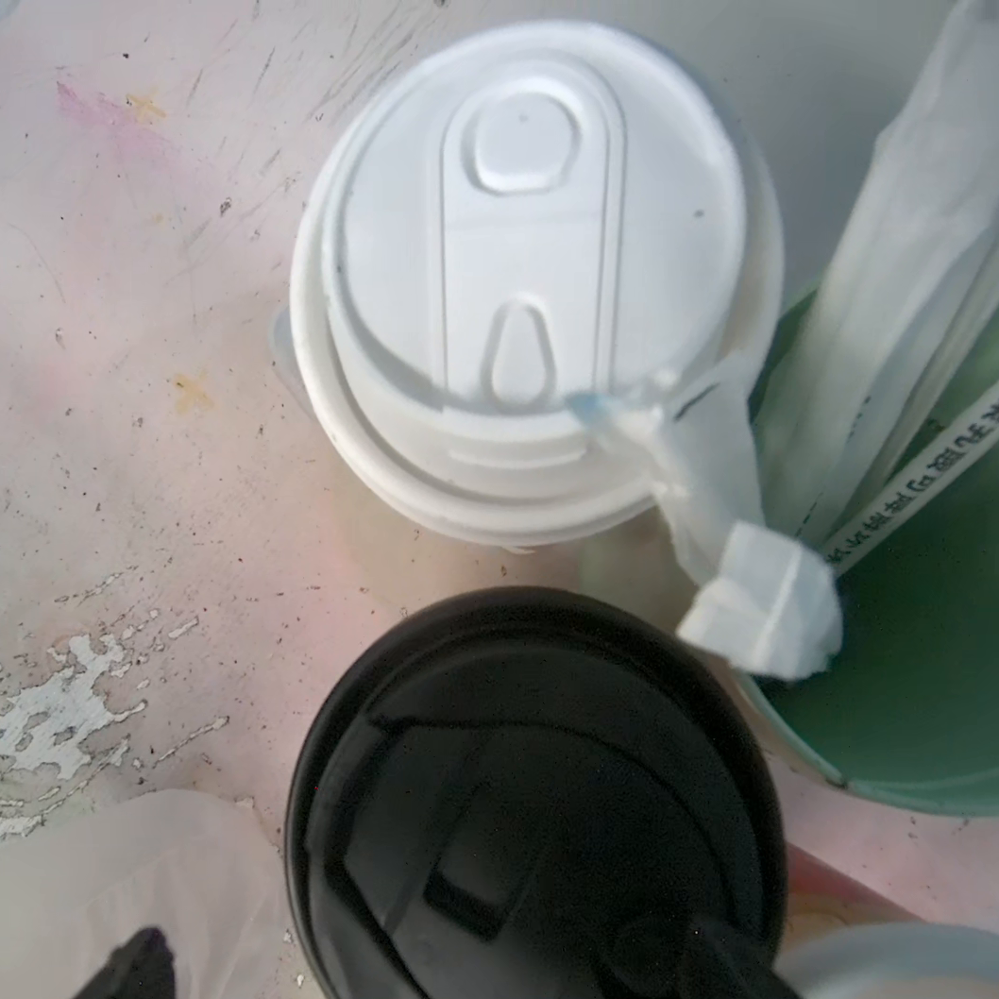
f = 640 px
right shift needed to reach the white lid @ [532, 202]? Answer yes or no. Yes
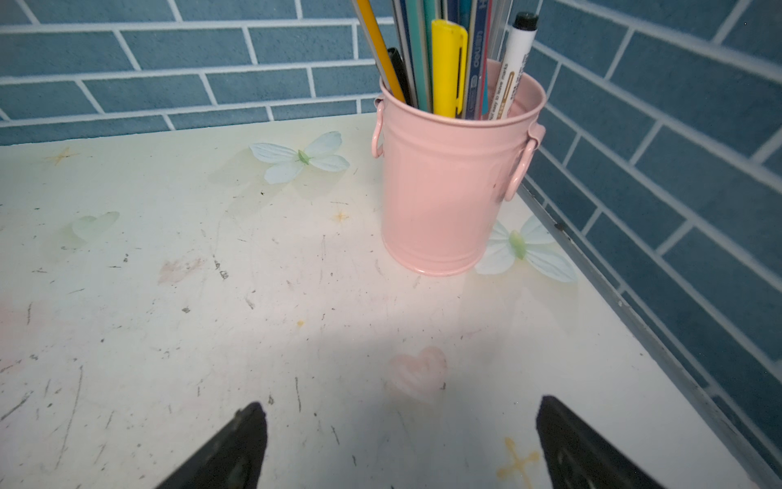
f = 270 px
right shift needed to reach the pink metal bucket @ [457, 164]? Answer yes or no. Yes
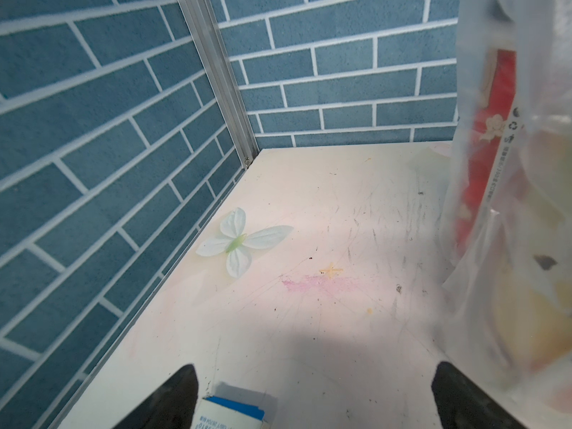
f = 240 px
right shift needed to reach the plastic carrier bag @ [553, 219]? Answer yes or no. Yes
